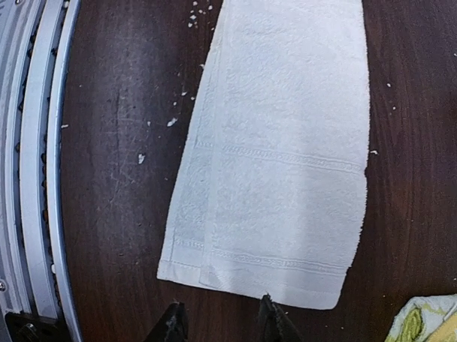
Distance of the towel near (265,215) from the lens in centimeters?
17.4 cm
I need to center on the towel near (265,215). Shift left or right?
right
